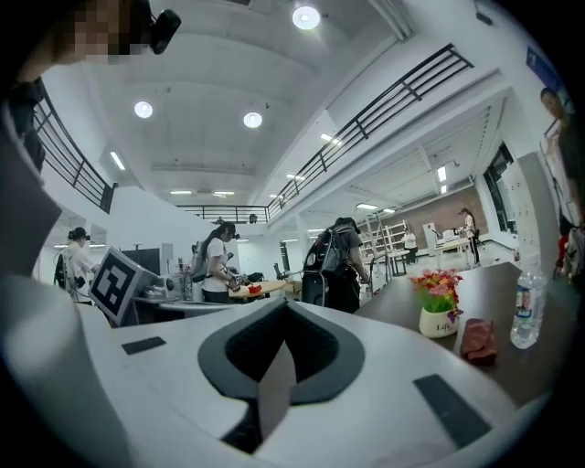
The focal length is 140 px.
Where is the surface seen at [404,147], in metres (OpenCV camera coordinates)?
(1.827, -1.345, 1.610)

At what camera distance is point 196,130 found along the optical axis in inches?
143.72

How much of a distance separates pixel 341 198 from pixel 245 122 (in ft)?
11.31

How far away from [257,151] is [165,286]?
5663 millimetres

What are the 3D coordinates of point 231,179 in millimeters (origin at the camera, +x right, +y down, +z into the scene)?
(-3020, -2715, 6589)

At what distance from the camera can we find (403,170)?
2698 mm

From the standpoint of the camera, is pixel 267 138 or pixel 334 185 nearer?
pixel 334 185

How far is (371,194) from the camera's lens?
147.57 inches

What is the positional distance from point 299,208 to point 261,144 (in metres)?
3.37

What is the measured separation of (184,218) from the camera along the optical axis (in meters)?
3.25

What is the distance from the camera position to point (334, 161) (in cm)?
295.8

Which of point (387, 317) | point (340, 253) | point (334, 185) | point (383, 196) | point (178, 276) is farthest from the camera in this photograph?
point (383, 196)

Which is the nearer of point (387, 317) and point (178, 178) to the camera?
point (387, 317)

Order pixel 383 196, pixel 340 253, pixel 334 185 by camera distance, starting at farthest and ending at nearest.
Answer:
pixel 383 196 → pixel 334 185 → pixel 340 253

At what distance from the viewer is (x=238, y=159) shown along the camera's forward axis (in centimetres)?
551.5

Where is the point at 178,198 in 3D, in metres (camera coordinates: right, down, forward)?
(-6.309, -1.877, 6.458)

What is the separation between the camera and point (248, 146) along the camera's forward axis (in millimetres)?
4974

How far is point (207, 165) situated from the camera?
5.39 meters

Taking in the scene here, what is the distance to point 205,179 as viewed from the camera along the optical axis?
19.855ft

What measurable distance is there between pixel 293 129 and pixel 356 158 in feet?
9.36

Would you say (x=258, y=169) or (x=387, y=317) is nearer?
(x=387, y=317)

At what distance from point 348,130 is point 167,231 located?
506.0 centimetres

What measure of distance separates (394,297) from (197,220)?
4351mm
